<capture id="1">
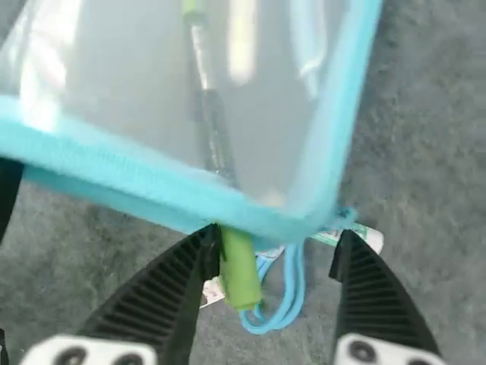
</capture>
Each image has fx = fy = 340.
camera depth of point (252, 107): 209 millimetres
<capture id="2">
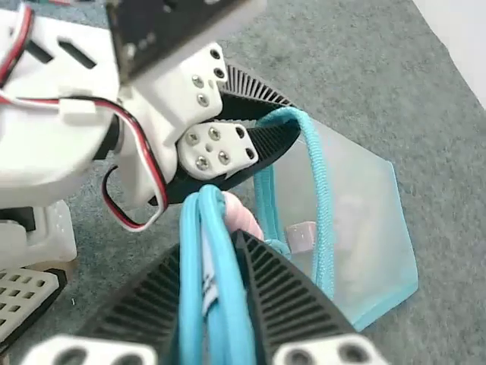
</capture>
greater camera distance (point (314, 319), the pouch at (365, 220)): The pouch at (365, 220)
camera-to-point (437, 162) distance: 396 millimetres
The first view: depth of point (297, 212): 137 millimetres
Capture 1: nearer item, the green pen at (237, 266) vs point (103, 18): The green pen at (237, 266)
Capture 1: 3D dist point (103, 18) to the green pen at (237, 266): 166 millimetres
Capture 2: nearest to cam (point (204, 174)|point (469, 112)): Point (204, 174)
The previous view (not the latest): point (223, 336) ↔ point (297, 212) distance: 148 millimetres
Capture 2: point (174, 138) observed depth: 142 millimetres
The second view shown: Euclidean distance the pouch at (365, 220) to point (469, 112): 238 millimetres
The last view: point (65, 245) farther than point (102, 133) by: 77 millimetres
